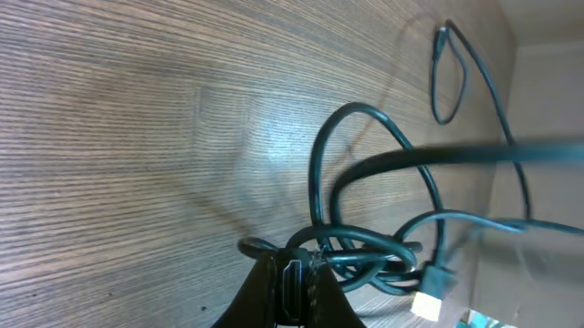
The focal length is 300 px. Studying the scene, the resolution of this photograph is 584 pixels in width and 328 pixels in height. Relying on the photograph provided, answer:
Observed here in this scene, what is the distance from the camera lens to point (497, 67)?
0.68 metres

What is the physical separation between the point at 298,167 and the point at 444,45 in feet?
1.11

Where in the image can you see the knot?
[359, 245]

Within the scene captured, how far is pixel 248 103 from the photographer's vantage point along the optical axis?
198mm

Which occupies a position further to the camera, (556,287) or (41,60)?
(556,287)

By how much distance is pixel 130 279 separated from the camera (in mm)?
160

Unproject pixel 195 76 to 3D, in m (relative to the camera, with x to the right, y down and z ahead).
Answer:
(-0.056, -0.051, 0.169)

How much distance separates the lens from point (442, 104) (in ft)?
1.50

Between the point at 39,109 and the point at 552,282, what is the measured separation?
1050 mm

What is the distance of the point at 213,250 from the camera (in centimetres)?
19.6

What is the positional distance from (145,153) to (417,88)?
34.4 centimetres

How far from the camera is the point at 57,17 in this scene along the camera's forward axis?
0.402ft

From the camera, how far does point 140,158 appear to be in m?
0.15

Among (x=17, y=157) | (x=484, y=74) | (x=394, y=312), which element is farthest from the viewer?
(x=484, y=74)

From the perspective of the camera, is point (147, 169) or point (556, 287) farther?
point (556, 287)

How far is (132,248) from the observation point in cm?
15.8

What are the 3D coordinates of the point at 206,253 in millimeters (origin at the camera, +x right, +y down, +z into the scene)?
(-56, 58, 192)

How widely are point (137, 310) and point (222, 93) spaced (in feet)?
0.44
